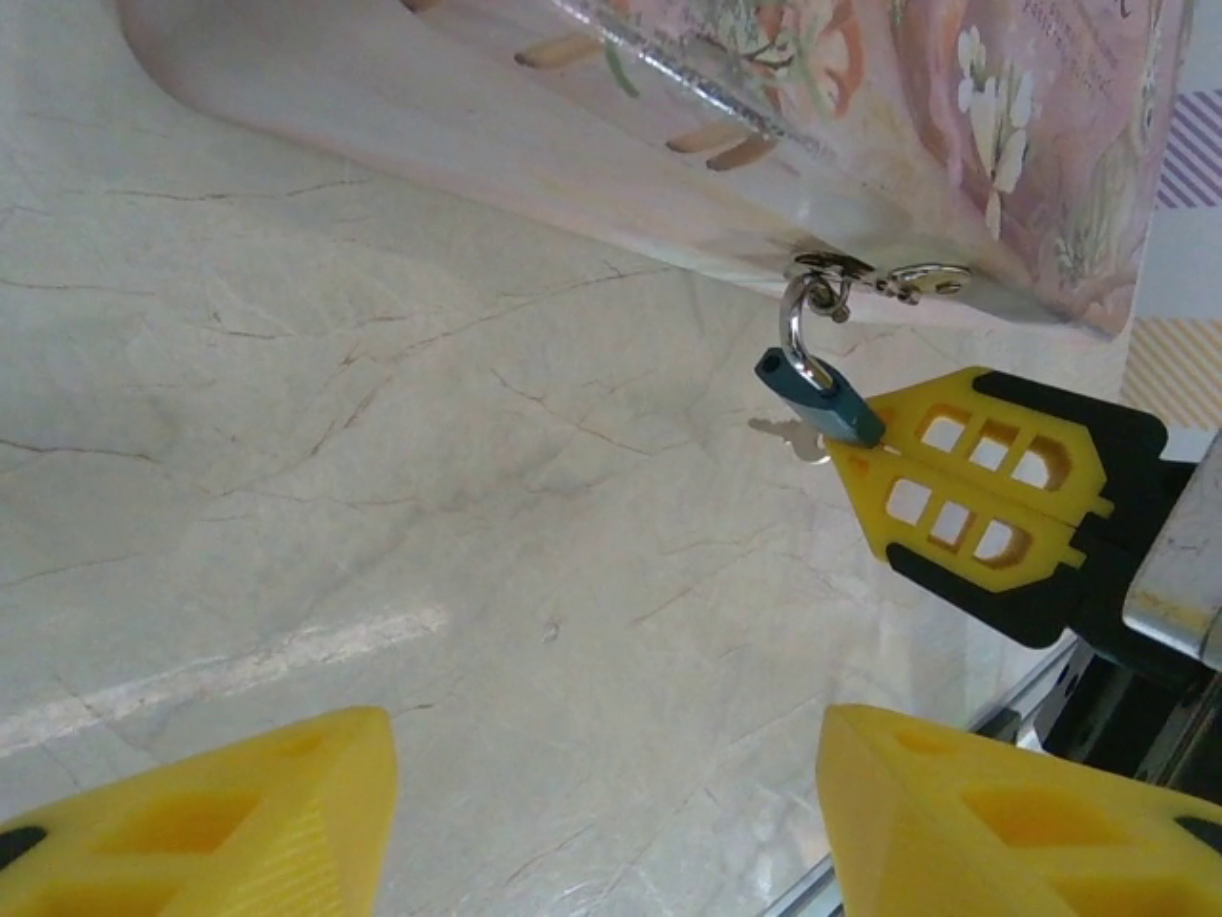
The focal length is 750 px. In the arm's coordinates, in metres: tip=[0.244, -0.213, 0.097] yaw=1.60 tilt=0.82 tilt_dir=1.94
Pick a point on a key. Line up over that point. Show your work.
Key: at (799, 444)
Spot straight below the gripper: (313, 581)
Offset right in the image ≈ 0.176 m
Offset up in the image ≈ 0.004 m
Image right, in the arm's axes = (cos(yaw), sin(yaw)) = (cos(1.60), sin(1.60)) = (-0.029, 1.000)
Image up, in the arm's axes = (-sin(yaw), cos(yaw)) = (-1.000, -0.029)
Move = offset right * image right + offset up * image up = 0.176 * (-0.029, 1.000) + 0.004 * (-1.000, -0.029) = (-0.009, 0.176) m
Target = tip + move = (0.244, -0.213) + (-0.009, 0.176) = (0.235, -0.037) m
Length of the move = sqrt((-0.009)^2 + 0.176^2) = 0.176 m
Lined up already (within 0.02 m)? 0.176 >= 0.02, so no
